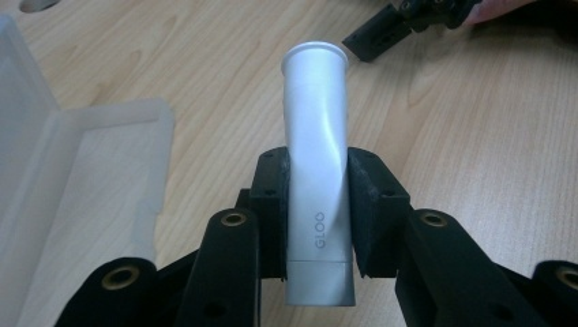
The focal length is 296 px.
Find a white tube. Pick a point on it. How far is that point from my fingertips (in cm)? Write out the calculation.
Where the fingertips would meet: at (315, 180), depth ≈ 11.2 cm
White tube: at (317, 157), depth ≈ 8.8 cm
Ahead = object depth - fingertip depth = 8.8 - 11.2 = -2.4 cm
Right of the fingertips ≈ -0.2 cm
Down from the fingertips ≈ -0.8 cm
Straight-line distance = √(ahead² + right² + down²) = √((-2.4)² + (-0.2)² + (-0.8)²) = 2.5 cm
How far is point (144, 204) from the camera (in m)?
0.174
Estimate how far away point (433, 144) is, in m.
0.176
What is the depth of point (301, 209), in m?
0.084
